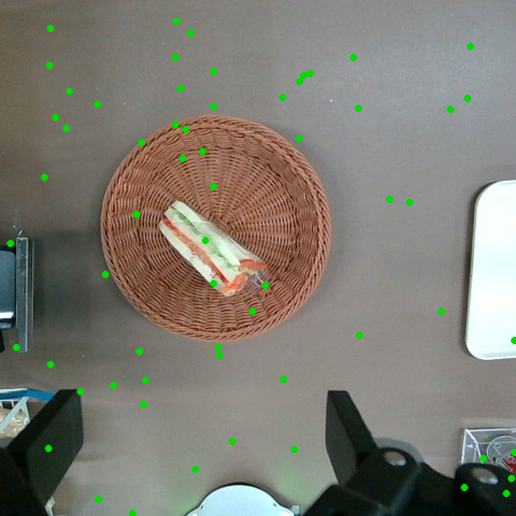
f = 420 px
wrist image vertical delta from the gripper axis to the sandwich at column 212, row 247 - 1.6 cm up
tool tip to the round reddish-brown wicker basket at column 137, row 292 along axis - 39.5 cm
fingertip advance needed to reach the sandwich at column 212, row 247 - 33.7 cm
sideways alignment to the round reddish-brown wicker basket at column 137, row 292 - 12.2 cm to the left
